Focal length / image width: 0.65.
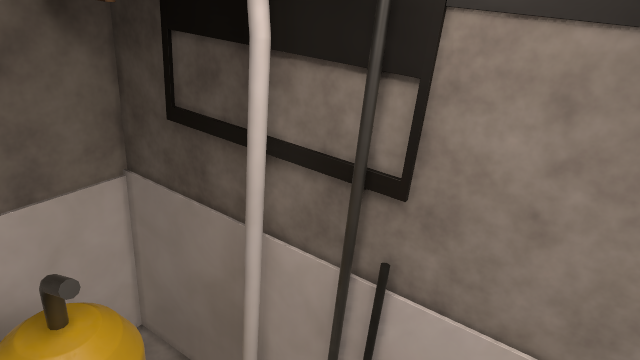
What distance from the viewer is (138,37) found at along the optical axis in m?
1.904

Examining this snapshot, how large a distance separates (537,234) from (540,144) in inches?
10.39

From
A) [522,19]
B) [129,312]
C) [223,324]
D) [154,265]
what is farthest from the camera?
[129,312]

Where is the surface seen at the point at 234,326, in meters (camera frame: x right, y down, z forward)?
(-0.434, 0.744, 2.133)

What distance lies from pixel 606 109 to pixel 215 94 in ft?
4.443

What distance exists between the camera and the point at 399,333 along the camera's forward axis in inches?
61.29

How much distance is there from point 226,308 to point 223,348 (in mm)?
288

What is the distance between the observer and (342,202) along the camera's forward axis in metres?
1.550

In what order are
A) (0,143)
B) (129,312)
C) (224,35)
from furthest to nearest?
(129,312) → (0,143) → (224,35)

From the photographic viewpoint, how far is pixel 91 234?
7.220 ft

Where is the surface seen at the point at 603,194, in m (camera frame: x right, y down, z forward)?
(0.730, 0.037, 1.081)

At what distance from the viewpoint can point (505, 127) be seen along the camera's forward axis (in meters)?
1.163

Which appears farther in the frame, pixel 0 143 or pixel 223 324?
pixel 223 324

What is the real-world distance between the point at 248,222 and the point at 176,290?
39.16 inches

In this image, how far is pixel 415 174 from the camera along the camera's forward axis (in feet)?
4.445

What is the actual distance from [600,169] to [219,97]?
1349 mm

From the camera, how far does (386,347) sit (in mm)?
1613

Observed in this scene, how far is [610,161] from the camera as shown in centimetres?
105.1

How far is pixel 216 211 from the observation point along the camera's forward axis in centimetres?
195.1

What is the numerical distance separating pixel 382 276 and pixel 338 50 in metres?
0.784

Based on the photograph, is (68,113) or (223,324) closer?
(68,113)

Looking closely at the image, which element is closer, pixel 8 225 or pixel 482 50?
pixel 482 50

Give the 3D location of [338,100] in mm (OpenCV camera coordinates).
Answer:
(63, -271, 1429)
